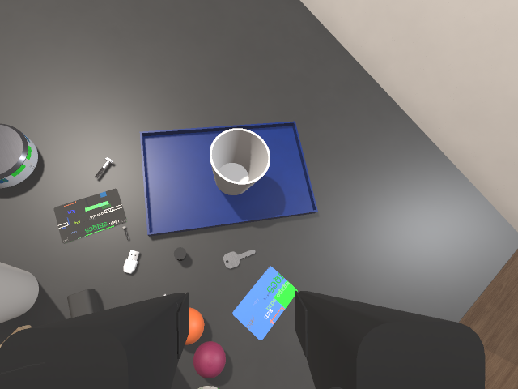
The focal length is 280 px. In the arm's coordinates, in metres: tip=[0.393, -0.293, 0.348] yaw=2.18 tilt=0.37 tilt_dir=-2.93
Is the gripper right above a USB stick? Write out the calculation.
USB stick: pixel (131, 262)
Going straight down, the gripper lands at: (209, 294)
Gap right in the picture ≈ -0.107 m
Gap up in the picture ≈ 0.043 m
Picture right, in the arm's axes = (cos(yaw), sin(yaw)) = (cos(2.18), sin(2.18)) = (-0.572, 0.820)
Picture up, in the arm's axes = (-sin(yaw), cos(yaw)) = (-0.820, -0.572)
Move = gap right · picture right + gap up · picture up = -0.107 · (-0.572, 0.820) + 0.043 · (-0.820, -0.572) = (0.026, -0.112) m
New position = tip + move = (0.393, -0.293) + (0.026, -0.112) = (0.419, -0.405) m
Length of the move = √(0.026² + (-0.112)²) = 0.115 m
Lined up (within 0.02 m)? 0.115 ≥ 0.02, so no
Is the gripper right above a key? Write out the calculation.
Key: pixel (235, 258)
Going straight down, the gripper lands at: (209, 294)
Gap right in the picture ≈ 0.035 m
Gap up in the picture ≈ 0.049 m
Picture right, in the arm's axes = (cos(yaw), sin(yaw)) = (cos(2.18), sin(2.18)) = (-0.572, 0.820)
Picture up, in the arm's axes = (-sin(yaw), cos(yaw)) = (-0.820, -0.572)
Move = gap right · picture right + gap up · picture up = 0.035 · (-0.572, 0.820) + 0.049 · (-0.820, -0.572) = (-0.060, 0.001) m
New position = tip + move = (0.393, -0.293) + (-0.060, 0.001) = (0.333, -0.292) m
Length of the move = √((-0.060)² + 0.001²) = 0.060 m
Lined up (within 0.02 m)? 0.060 ≥ 0.02, so no
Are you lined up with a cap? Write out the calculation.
Cap: pixel (180, 254)
Going straight down, the gripper lands at: (209, 294)
Gap right in the picture ≈ -0.042 m
Gap up in the picture ≈ 0.053 m
Picture right, in the arm's axes = (cos(yaw), sin(yaw)) = (cos(2.18), sin(2.18)) = (-0.572, 0.820)
Picture up, in the arm's axes = (-sin(yaw), cos(yaw)) = (-0.820, -0.572)
Move = gap right · picture right + gap up · picture up = -0.042 · (-0.572, 0.820) + 0.053 · (-0.820, -0.572) = (-0.019, -0.065) m
New position = tip + move = (0.393, -0.293) + (-0.019, -0.065) = (0.374, -0.358) m
Length of the move = √((-0.019)² + (-0.065)²) = 0.068 m
Lined up (within 0.02 m)? 0.068 ≥ 0.02, so no
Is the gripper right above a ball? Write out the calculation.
Ball: pixel (209, 360)
Going straight down, the gripper lands at: (209, 294)
Gap right in the picture ≈ -0.001 m
Gap up in the picture ≈ -0.071 m
Picture right, in the arm's axes = (cos(yaw), sin(yaw)) = (cos(2.18), sin(2.18)) = (-0.572, 0.820)
Picture up, in the arm's axes = (-sin(yaw), cos(yaw)) = (-0.820, -0.572)
Move = gap right · picture right + gap up · picture up = -0.001 · (-0.572, 0.820) + (-0.071) · (-0.820, -0.572) = (0.059, 0.040) m
New position = tip + move = (0.393, -0.293) + (0.059, 0.040) = (0.452, -0.253) m
Length of the move = √(0.059² + 0.040²) = 0.071 m
Lined up (within 0.02 m)? 0.071 ≥ 0.02, so no
